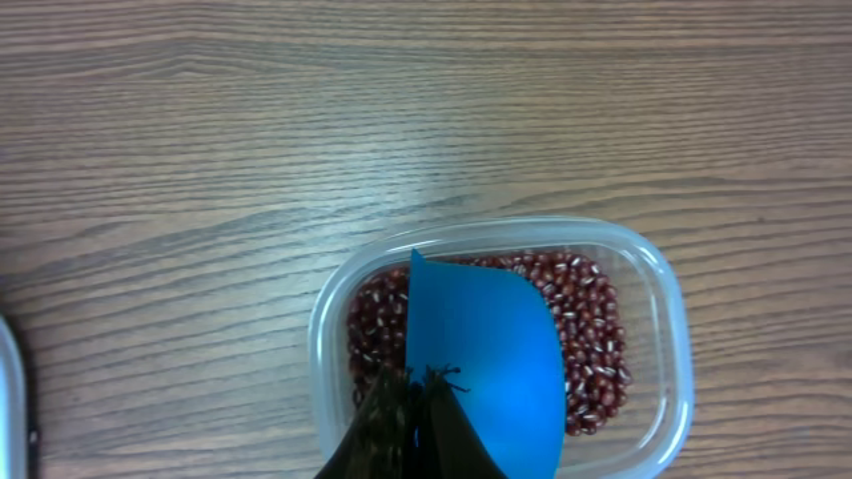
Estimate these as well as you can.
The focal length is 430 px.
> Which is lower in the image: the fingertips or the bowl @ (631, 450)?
In the image, the bowl @ (631, 450) appears lower than the fingertips.
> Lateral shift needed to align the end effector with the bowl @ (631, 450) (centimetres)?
I'd say 9.2 cm right.
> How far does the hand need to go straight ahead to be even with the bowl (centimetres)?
The bowl is 6.2 cm ahead.
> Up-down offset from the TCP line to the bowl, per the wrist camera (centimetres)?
Just 9.3 cm down.
